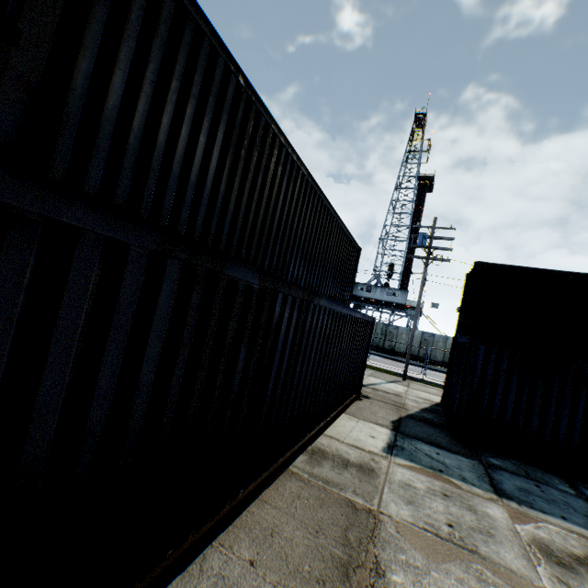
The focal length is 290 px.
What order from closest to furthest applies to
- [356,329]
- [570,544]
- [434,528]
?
[434,528] < [570,544] < [356,329]

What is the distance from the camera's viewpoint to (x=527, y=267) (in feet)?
35.1

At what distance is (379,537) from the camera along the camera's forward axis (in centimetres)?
381

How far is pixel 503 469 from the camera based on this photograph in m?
7.05

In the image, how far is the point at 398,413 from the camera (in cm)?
985

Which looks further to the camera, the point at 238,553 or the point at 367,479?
the point at 367,479

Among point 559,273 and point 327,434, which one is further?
point 559,273

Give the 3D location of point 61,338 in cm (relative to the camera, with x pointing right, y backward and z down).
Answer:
(-123, -155, 24)

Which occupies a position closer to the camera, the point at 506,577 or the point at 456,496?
the point at 506,577

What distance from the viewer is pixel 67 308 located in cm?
155

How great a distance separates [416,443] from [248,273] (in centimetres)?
702

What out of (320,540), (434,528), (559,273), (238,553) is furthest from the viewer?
(559,273)

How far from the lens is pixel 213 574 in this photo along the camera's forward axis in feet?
9.27

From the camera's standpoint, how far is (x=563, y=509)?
5.68 meters

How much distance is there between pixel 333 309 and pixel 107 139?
4415 millimetres

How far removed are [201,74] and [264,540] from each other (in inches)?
227

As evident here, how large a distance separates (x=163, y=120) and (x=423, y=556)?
616 cm

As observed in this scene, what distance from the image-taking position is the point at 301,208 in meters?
7.21

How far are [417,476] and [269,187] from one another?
249 inches

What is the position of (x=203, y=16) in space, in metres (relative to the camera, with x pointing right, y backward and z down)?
(-1.13, -3.68, -3.47)

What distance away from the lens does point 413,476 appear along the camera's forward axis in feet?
18.7

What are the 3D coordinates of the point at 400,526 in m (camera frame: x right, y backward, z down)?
(1.49, -4.12, 3.26)

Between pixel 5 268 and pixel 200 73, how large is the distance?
3.72m
